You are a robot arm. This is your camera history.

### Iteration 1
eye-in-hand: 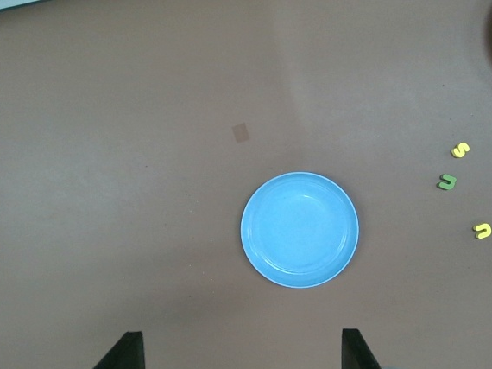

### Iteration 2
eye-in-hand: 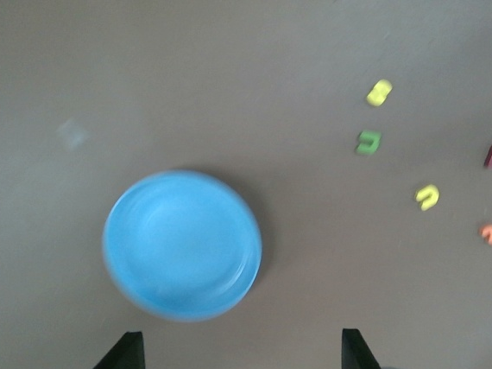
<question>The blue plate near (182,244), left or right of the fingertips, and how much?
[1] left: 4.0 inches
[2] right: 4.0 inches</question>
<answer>1</answer>
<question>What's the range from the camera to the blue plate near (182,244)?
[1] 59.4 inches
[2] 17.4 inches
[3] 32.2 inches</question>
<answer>2</answer>

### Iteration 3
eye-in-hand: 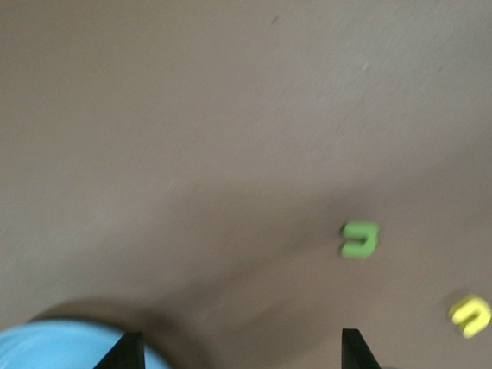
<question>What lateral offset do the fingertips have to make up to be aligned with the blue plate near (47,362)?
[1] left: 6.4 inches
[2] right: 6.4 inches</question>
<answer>1</answer>
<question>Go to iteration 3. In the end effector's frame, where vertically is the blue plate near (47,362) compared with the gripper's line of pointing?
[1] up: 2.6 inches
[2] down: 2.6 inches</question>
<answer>2</answer>
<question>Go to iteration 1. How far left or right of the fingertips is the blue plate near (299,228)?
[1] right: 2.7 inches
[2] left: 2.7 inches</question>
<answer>1</answer>
